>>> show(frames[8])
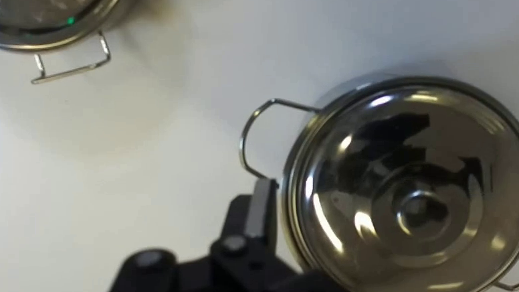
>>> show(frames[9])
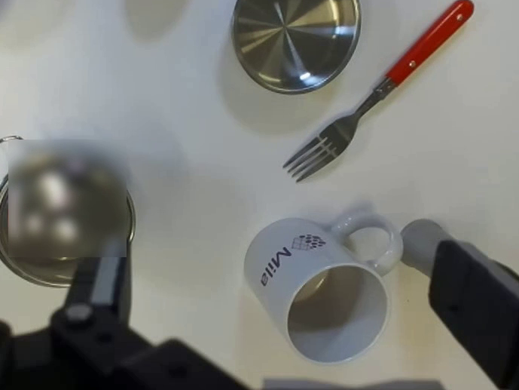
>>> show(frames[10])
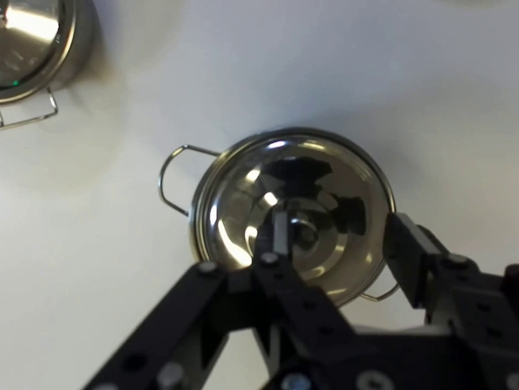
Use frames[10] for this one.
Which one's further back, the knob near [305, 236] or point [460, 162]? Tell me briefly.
I'd go with point [460, 162].

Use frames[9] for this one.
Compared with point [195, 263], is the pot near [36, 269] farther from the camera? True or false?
False.

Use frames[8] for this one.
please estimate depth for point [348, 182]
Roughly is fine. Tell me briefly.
7in from the camera.

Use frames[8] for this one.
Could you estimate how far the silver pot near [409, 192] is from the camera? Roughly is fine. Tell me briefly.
Close to 6in.

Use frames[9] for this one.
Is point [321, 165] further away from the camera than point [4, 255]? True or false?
True.

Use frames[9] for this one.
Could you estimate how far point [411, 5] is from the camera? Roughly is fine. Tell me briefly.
It's roughly 18in from the lens.

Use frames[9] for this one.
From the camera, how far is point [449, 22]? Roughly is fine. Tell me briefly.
18in or so.

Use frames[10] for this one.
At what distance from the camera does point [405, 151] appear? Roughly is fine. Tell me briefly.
It's about 10in away.

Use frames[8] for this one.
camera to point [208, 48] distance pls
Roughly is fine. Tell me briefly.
About 10in.

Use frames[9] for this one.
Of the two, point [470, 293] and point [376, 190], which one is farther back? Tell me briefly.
Point [376, 190] is farther.

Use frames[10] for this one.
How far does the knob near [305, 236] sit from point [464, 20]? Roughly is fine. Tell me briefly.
The distance is about 6in.

